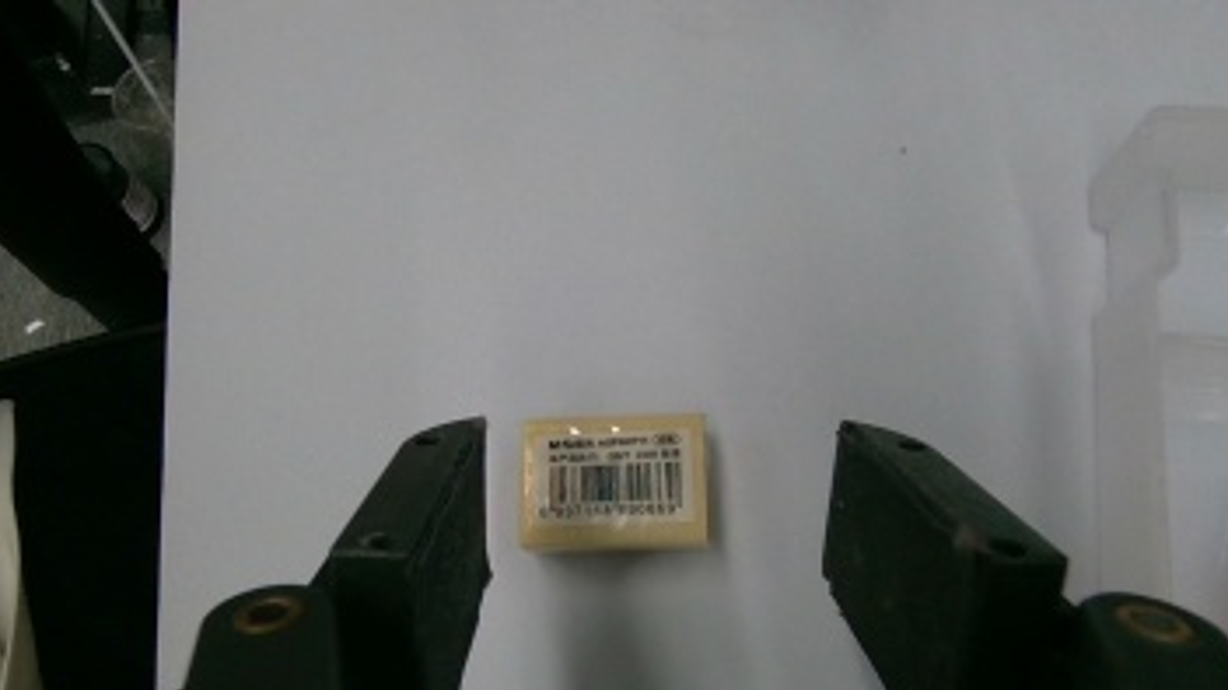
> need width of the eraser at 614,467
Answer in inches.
Looks like 1.2 inches.
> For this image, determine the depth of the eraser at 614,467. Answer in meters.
The camera is 0.131 meters from the eraser at 614,467.
